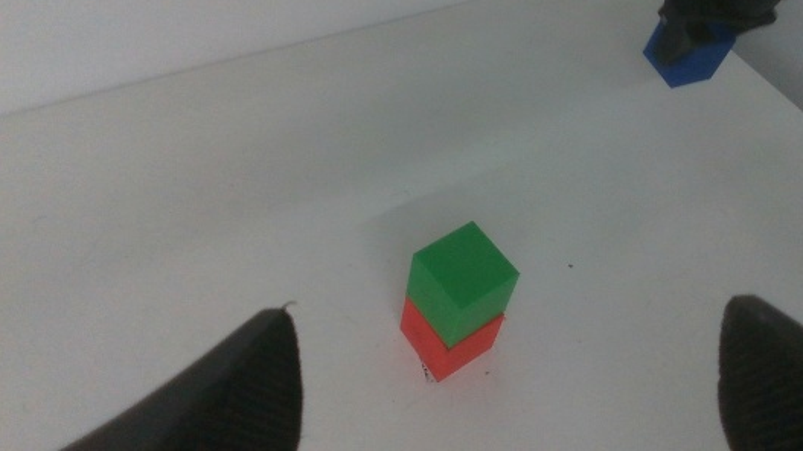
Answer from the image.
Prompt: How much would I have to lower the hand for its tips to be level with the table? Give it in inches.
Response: 14.4 in

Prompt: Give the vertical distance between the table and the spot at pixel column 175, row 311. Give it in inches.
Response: 0.0 in

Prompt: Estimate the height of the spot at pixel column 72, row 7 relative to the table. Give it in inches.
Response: 3.3 in

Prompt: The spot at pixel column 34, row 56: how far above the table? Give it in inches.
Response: 1.7 in

